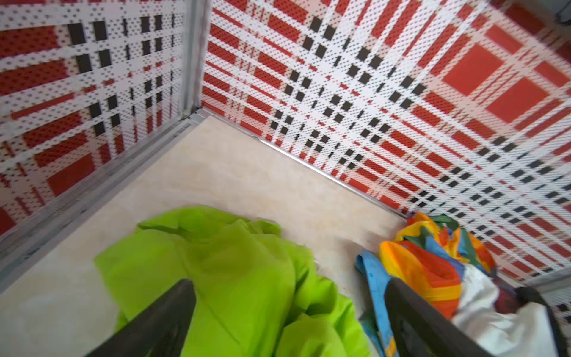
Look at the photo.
Compare point (476, 54) with point (113, 214): which one is closer to the camera?
(1) point (113, 214)
(2) point (476, 54)
1
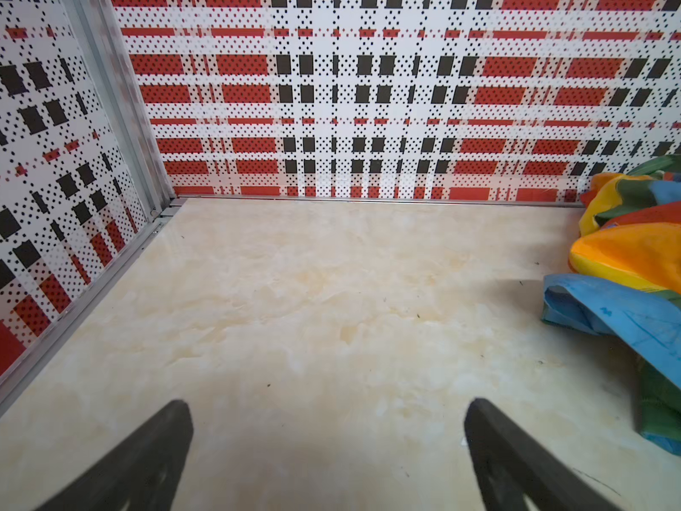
Compare point (556, 150) with point (256, 67): which one is closer to the camera?
(1) point (556, 150)
(2) point (256, 67)
2
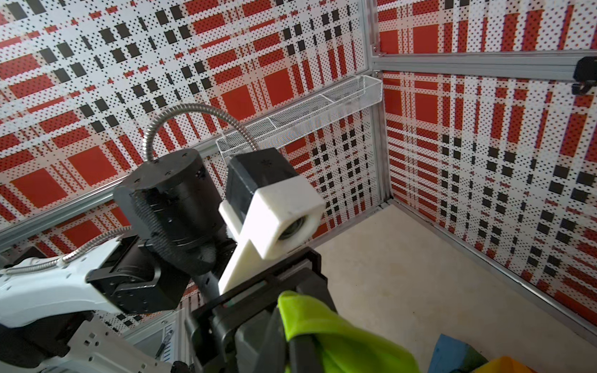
Compare point (296, 53) with point (130, 35): which one is closer to the camera?
(1) point (296, 53)
(2) point (130, 35)
2
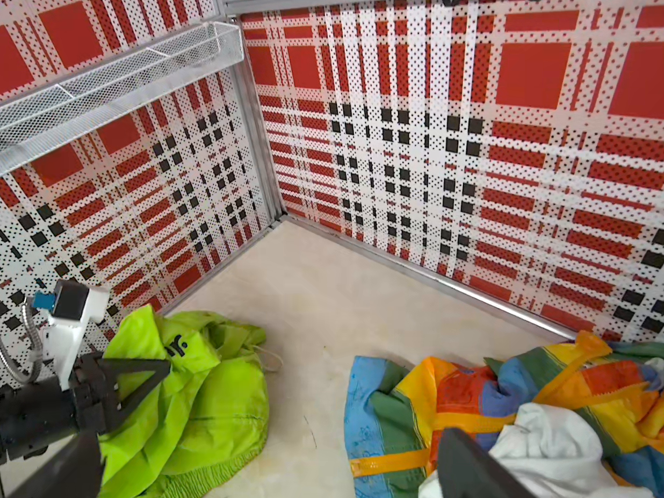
Compare point (408, 420) with point (387, 112): which one is closer to the camera?
(1) point (387, 112)
(2) point (408, 420)
2
